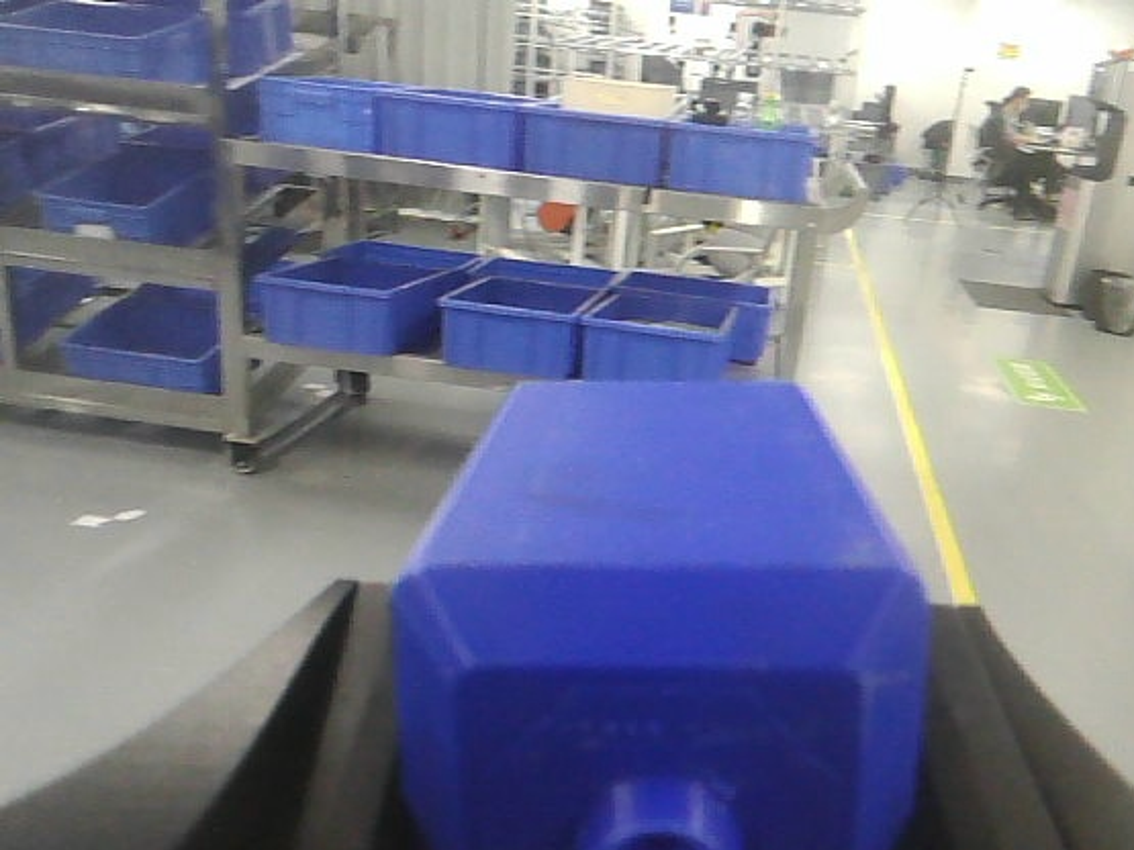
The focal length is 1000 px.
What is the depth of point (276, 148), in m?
2.457
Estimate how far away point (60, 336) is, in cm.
284.8
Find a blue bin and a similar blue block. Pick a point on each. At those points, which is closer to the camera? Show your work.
Blue bin: pixel (569, 144), depth ≈ 238.0 cm
Similar blue block: pixel (660, 603), depth ≈ 7.9 cm
Depths: 7.9 < 238.0
Closer: similar blue block
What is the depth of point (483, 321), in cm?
240.7
